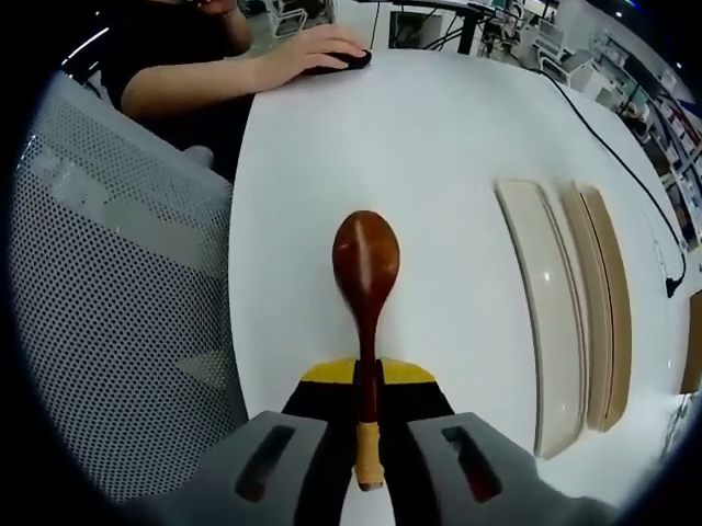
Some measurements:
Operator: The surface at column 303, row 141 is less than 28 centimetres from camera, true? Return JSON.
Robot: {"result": true}
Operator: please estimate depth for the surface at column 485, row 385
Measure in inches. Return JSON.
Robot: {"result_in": 4.5}
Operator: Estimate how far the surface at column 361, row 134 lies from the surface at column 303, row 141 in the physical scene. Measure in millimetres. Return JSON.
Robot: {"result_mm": 53}
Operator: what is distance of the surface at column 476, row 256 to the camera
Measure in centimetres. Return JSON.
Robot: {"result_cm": 14.4}
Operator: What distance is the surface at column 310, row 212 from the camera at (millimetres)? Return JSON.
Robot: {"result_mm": 160}
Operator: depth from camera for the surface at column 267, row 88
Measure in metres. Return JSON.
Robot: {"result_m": 0.231}
